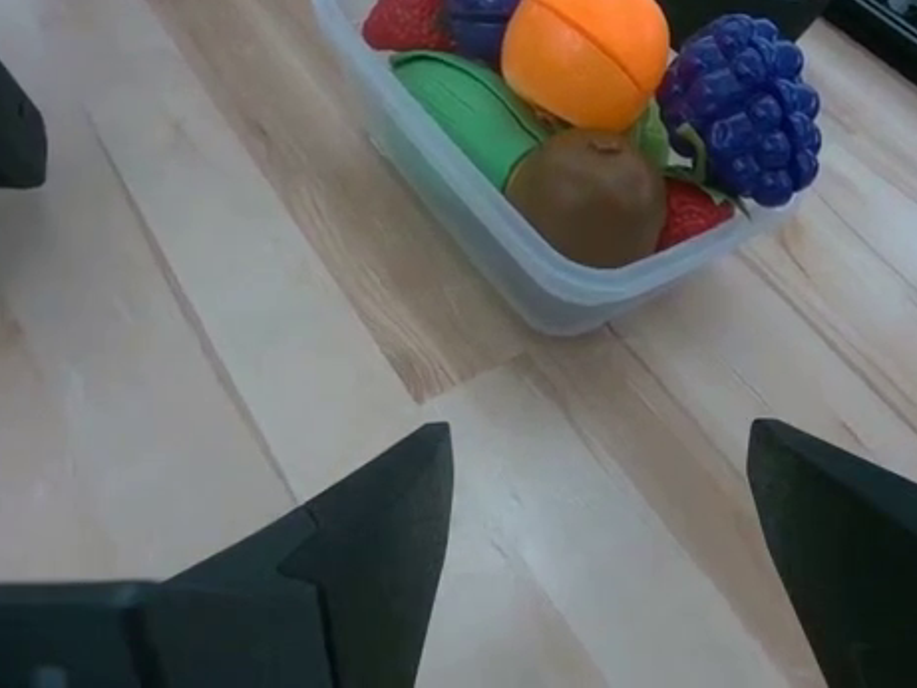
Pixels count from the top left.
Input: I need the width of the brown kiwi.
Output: Somewhere near 4.6cm.
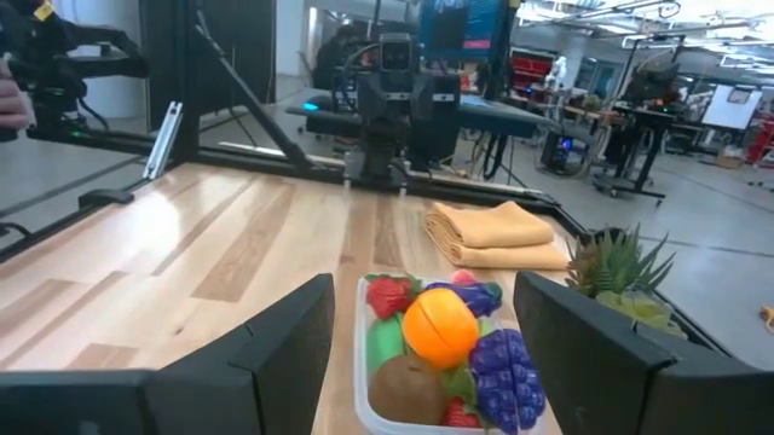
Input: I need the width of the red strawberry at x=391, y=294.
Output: Somewhere near 3.9cm.
